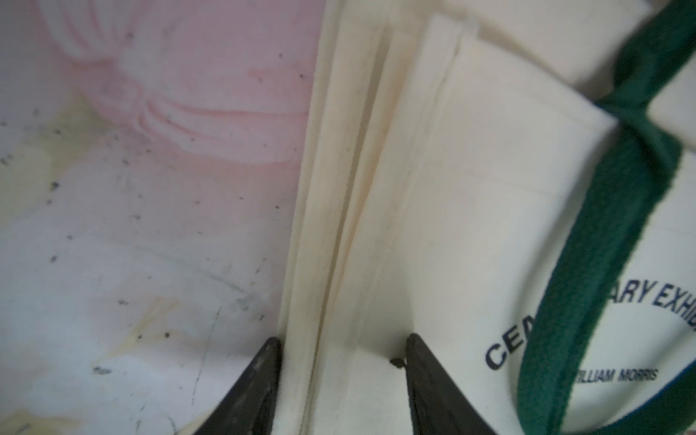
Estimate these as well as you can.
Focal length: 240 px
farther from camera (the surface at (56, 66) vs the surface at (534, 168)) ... The surface at (534, 168).
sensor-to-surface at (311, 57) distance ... 7.7 centimeters.
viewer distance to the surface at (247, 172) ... 8.0 centimeters.
